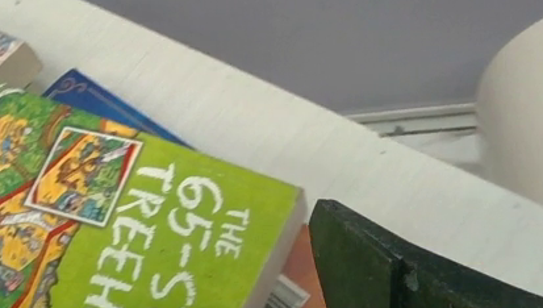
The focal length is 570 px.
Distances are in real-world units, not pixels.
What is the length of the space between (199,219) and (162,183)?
0.021 m

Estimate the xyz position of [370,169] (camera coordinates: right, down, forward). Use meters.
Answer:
(0.041, 0.006, 0.256)

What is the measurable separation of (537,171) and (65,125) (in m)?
0.290

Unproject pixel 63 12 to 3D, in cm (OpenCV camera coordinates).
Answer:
(-14.1, -9.7, 36.9)

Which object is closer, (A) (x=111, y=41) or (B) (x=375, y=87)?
(A) (x=111, y=41)

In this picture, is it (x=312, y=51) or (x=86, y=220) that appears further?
(x=312, y=51)

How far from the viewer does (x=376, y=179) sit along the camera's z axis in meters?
0.253

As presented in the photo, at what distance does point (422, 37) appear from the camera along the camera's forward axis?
58.4 centimetres

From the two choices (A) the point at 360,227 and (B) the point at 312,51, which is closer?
(A) the point at 360,227

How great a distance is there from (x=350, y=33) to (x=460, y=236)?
1.239ft

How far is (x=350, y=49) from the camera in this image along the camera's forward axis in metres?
0.599

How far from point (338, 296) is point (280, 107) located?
0.162 m

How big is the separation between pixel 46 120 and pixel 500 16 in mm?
458

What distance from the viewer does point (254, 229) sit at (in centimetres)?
19.7

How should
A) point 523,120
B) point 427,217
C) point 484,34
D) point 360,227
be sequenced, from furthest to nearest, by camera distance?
point 484,34 → point 523,120 → point 427,217 → point 360,227

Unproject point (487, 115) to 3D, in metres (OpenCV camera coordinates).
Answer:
(0.155, -0.029, 0.455)

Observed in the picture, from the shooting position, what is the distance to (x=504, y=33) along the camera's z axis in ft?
1.898

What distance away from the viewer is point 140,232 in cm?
20.0

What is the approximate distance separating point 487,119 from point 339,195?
24.2 cm

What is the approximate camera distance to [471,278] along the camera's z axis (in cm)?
10.0

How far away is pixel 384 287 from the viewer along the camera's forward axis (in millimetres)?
106

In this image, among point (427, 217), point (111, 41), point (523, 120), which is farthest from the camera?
point (523, 120)

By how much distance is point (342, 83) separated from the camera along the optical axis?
0.647 meters
